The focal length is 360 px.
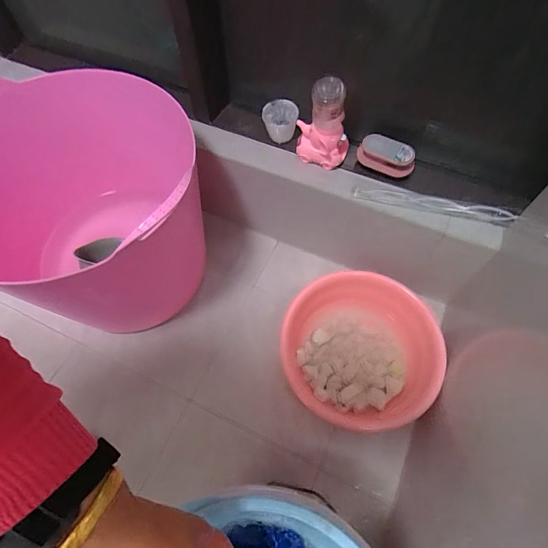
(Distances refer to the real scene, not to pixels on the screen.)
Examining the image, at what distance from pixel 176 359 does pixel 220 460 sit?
0.781 feet

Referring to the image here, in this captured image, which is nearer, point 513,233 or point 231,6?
point 231,6

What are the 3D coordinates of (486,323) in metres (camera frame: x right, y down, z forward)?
(0.521, 0.121, 0.881)

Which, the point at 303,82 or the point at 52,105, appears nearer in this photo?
the point at 52,105

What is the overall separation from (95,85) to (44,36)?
48.4cm

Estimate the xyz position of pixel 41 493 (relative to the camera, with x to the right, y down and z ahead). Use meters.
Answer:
(-0.147, 0.139, 0.228)

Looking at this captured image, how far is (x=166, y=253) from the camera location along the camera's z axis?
0.908 metres

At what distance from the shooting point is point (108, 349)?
2.690ft

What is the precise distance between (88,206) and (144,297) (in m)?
0.263

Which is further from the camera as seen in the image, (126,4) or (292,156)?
(126,4)

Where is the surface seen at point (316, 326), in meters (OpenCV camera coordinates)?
(0.098, 0.122, 0.831)

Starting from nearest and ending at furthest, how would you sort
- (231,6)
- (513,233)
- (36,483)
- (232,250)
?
(36,483) → (231,6) → (513,233) → (232,250)

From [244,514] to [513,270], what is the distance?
0.724 m

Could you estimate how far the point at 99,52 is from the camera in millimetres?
1097

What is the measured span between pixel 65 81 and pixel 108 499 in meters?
0.796

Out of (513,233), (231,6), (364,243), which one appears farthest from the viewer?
(364,243)

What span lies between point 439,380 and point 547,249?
1.108 feet

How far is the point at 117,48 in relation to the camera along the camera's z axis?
1.044 m

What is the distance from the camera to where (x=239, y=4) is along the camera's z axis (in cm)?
59.8

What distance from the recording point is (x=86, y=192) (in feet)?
2.876

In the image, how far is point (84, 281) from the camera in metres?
0.891

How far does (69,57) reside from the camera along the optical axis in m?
1.019

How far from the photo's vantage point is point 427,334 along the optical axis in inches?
29.86
